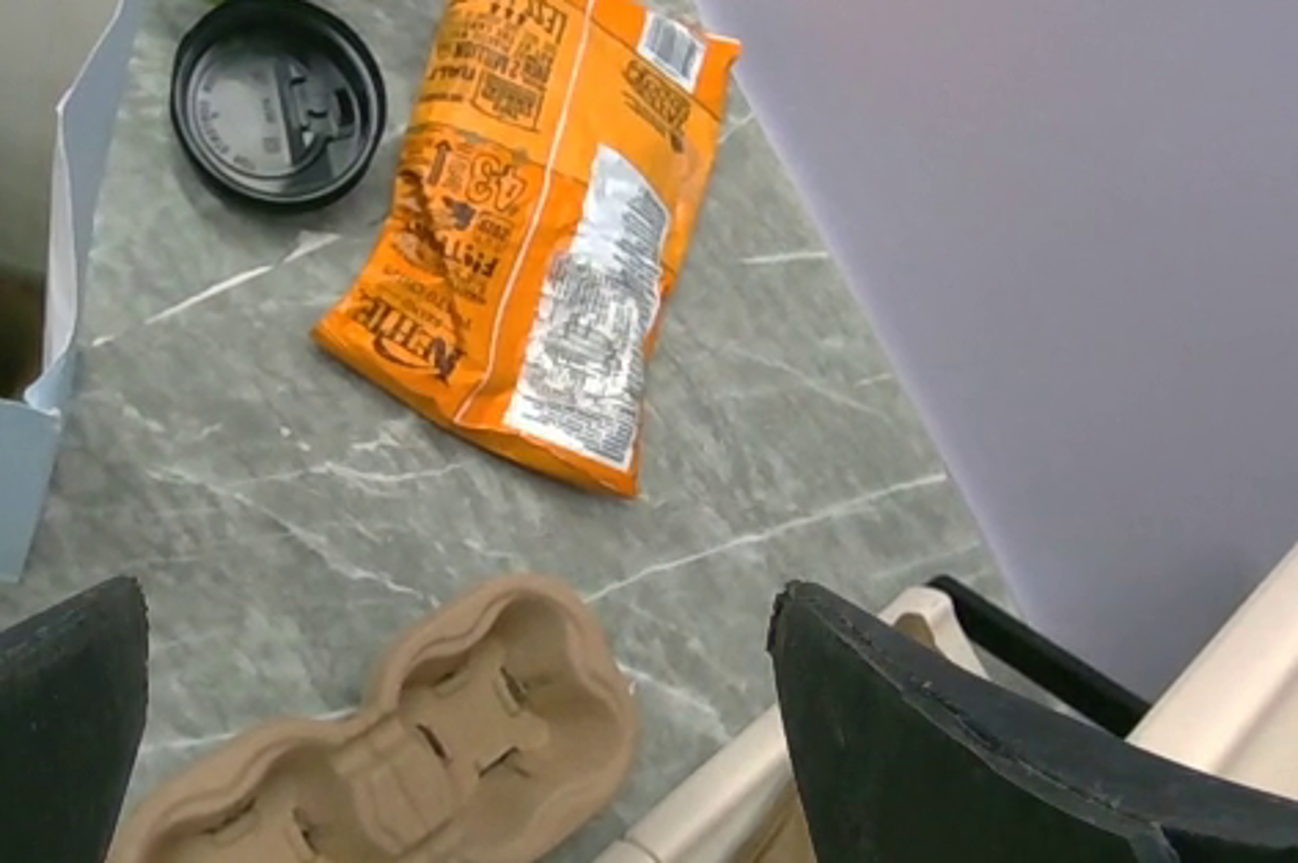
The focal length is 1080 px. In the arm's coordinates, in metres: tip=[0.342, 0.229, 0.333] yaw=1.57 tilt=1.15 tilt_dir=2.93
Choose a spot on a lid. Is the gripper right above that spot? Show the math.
Lid: pixel (279, 94)
Where the gripper would land: (158, 673)
Gap right in the picture ≈ 0.030 m
Gap up in the picture ≈ 0.253 m
Picture right, in the arm's axes = (cos(yaw), sin(yaw)) = (cos(1.57), sin(1.57)) = (0.001, 1.000)
Picture up, in the arm's axes = (-sin(yaw), cos(yaw)) = (-1.000, 0.001)
Move = gap right × picture right + gap up × picture up = 0.030 × (0.001, 1.000) + 0.253 × (-1.000, 0.001) = (-0.253, 0.030) m
Target = tip + move = (0.342, 0.229) + (-0.253, 0.030) = (0.089, 0.259) m
Length of the move = √((-0.253)² + 0.030²) = 0.255 m
Lined up (within 0.02 m)? 0.255 ≥ 0.02, so no
